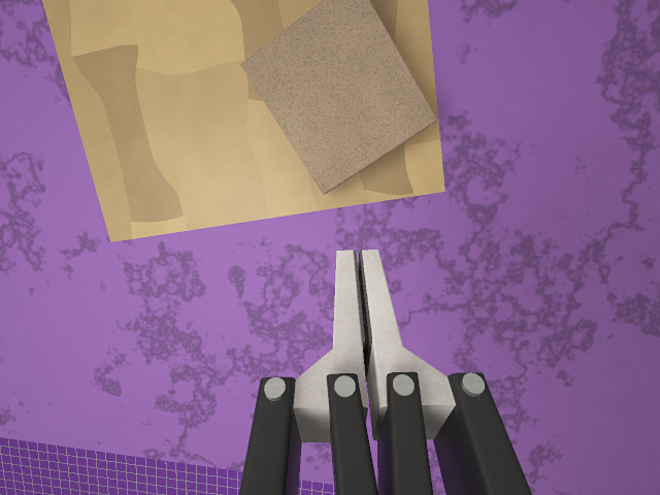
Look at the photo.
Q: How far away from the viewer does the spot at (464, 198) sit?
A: 27.6 cm
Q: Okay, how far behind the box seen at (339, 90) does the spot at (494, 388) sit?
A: 7.4 cm
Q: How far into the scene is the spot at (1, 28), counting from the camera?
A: 27.9 cm
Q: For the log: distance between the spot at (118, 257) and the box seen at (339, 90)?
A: 25.1 cm
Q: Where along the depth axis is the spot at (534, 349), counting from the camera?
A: 29.7 cm
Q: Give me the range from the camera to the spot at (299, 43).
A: 23.0 cm
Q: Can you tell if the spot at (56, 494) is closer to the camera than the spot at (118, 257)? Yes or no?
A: no
